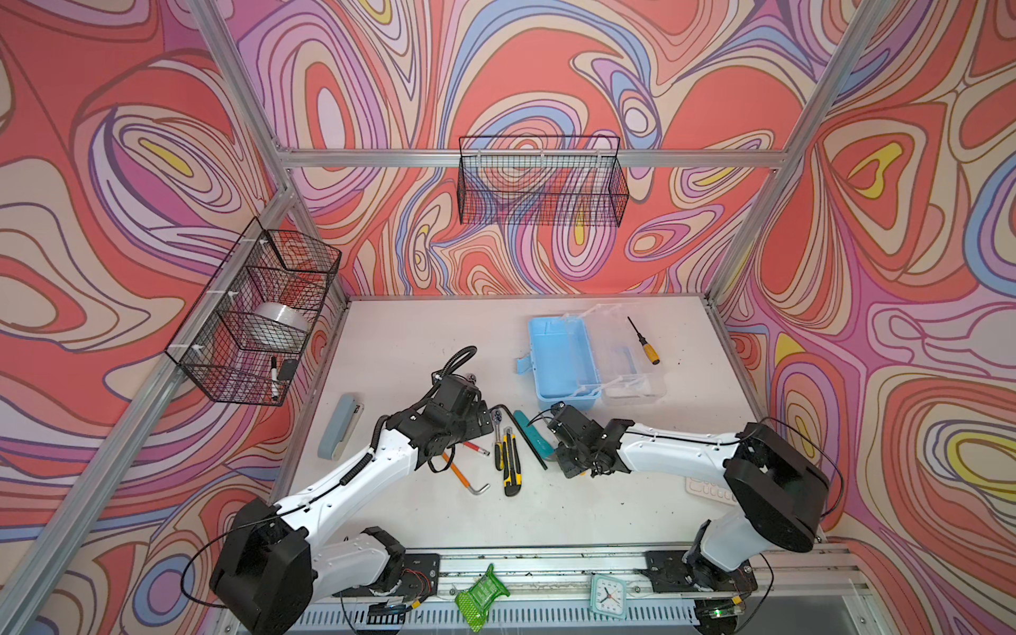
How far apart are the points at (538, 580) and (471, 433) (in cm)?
31.1
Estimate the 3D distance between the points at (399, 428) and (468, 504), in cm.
35.9
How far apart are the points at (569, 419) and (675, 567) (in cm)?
37.0
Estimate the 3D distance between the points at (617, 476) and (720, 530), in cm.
29.1
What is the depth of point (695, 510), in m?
0.842
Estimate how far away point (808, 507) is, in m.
0.450
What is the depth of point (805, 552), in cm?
44.7
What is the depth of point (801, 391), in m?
0.909
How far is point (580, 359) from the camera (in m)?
1.068
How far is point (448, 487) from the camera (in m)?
0.865
